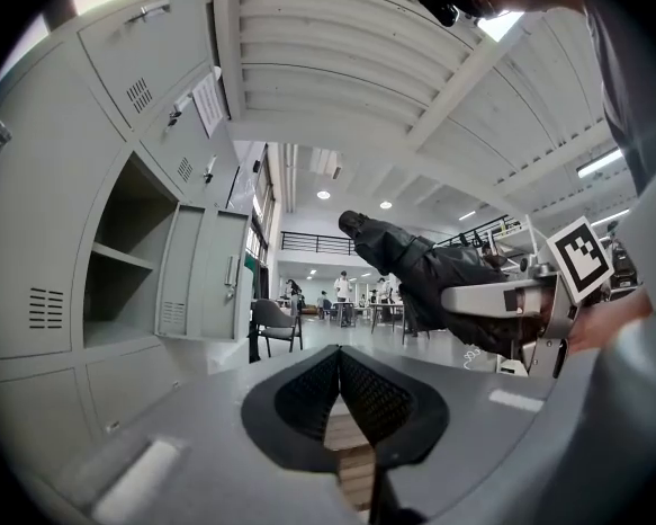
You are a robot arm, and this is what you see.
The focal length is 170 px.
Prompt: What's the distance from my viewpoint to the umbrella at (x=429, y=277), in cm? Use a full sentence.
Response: The camera sees the umbrella at (x=429, y=277) at a depth of 16.9 centimetres.

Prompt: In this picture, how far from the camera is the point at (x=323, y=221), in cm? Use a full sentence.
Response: The z-distance from the camera to the point at (x=323, y=221) is 590.4 centimetres.

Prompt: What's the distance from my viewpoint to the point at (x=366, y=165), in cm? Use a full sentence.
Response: The point at (x=366, y=165) appears at a camera distance of 418.8 centimetres.

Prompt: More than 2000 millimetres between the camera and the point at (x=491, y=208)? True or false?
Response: True.

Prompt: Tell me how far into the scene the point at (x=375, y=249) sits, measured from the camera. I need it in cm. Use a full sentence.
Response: From where the picture was taken, the point at (x=375, y=249) is about 19.7 centimetres away.

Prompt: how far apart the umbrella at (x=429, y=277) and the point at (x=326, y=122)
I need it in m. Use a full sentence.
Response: In the real scene, the umbrella at (x=429, y=277) and the point at (x=326, y=122) are separated by 1.899 metres, point to point.

